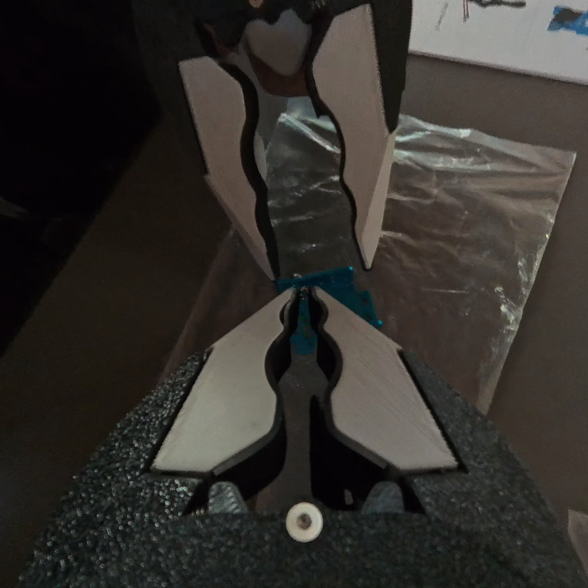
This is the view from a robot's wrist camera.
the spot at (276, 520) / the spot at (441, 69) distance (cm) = 26.3
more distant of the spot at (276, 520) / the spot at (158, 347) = spot at (158, 347)
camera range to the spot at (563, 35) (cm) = 20.2
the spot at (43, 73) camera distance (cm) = 18.3
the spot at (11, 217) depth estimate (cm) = 19.3
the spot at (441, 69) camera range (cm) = 21.3
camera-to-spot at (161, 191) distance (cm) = 22.7
